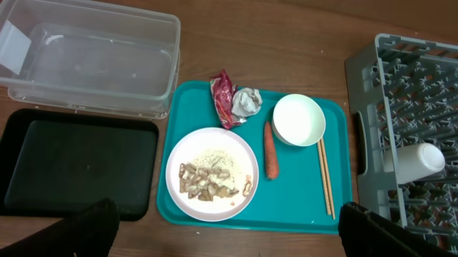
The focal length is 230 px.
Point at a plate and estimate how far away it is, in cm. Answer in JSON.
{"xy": [210, 138], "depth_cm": 49.2}
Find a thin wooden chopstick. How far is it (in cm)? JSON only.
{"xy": [318, 145], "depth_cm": 54.1}
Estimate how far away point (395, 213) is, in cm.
44.3
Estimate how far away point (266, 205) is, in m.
0.48
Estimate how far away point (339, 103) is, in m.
0.59
